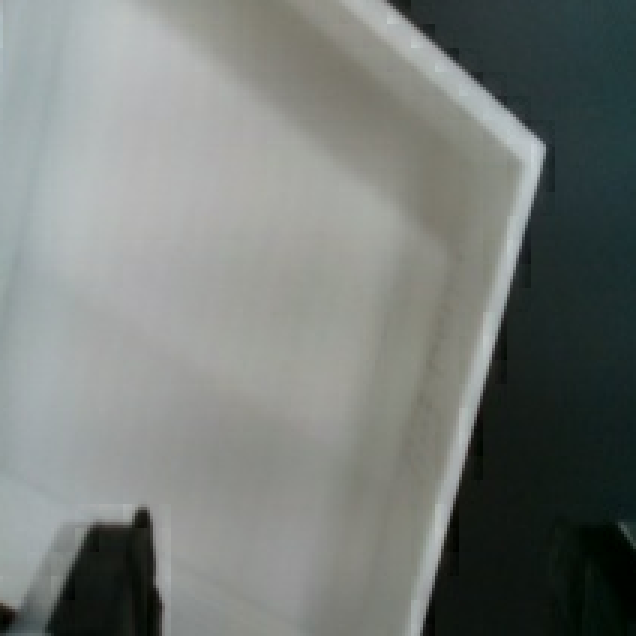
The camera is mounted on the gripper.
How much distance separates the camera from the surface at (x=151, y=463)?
0.14 m
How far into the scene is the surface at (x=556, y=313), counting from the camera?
0.15 m
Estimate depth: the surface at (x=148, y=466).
0.14 m
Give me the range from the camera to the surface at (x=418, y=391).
0.15 m
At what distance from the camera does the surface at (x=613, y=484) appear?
0.16 m
